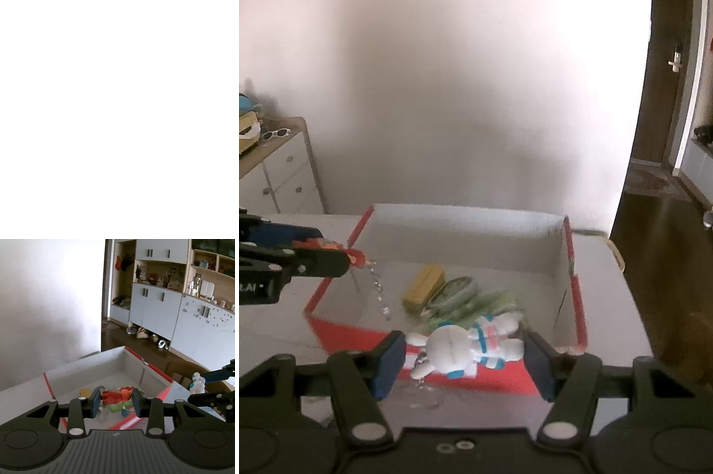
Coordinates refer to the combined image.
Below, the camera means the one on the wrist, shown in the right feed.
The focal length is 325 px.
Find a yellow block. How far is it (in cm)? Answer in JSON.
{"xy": [423, 284], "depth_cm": 41.6}
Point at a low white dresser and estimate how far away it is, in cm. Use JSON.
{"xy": [269, 170], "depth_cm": 90.0}
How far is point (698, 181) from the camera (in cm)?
203.3
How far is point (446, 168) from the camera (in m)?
1.182
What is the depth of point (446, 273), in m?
0.478
